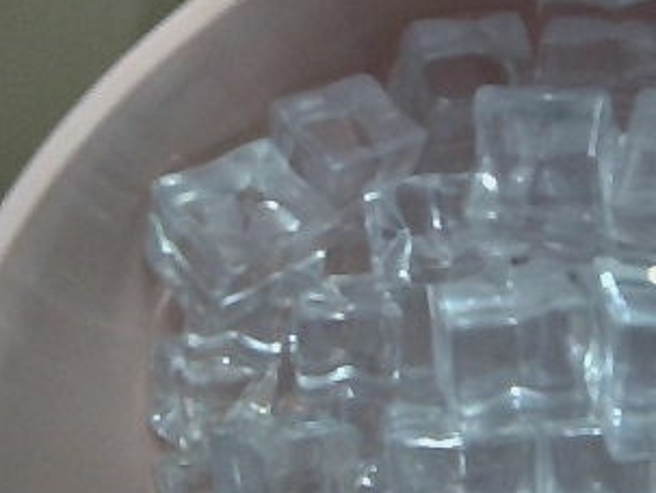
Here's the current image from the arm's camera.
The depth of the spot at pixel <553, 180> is 157 mm.
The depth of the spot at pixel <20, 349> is 145 mm.
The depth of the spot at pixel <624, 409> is 161 mm.
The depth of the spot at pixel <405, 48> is 172 mm.
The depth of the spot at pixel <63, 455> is 172 mm.
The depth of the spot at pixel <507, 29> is 163 mm.
